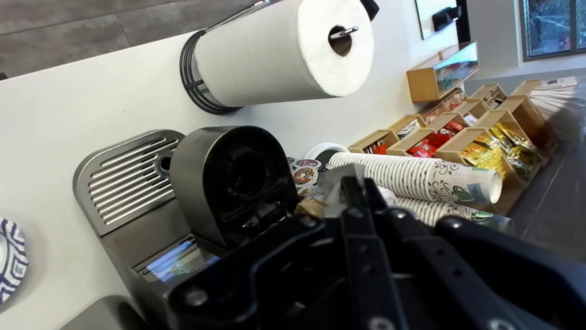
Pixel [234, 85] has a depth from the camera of 55.6 cm.
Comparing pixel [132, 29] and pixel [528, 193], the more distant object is pixel [132, 29].
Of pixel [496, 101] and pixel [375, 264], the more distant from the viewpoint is pixel [496, 101].
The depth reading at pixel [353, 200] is 14.2 cm.
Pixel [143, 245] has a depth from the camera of 54.3 cm.
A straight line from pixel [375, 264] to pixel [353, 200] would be 5.2 cm long.
